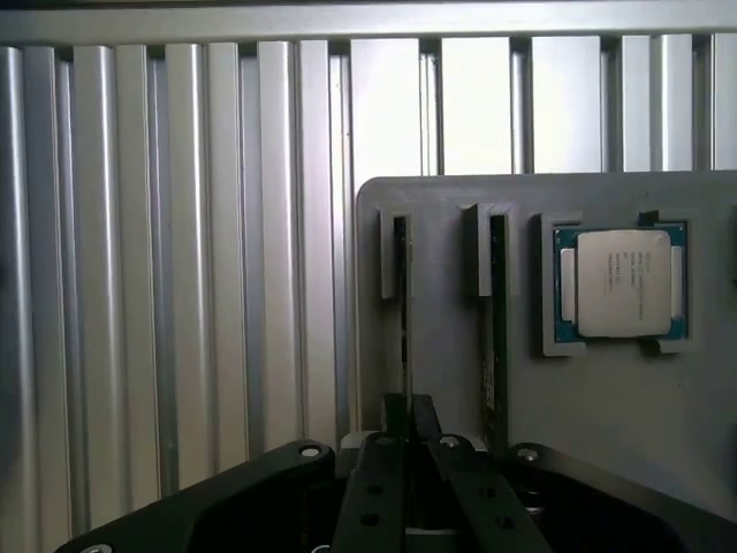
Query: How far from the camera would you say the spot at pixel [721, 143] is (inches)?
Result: I'd estimate 7.8 in.
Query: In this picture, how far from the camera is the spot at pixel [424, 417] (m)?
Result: Approximately 0.135 m.
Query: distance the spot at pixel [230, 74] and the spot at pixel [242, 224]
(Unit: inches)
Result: roughly 2.6 in
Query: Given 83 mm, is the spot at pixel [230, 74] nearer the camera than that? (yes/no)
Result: No.
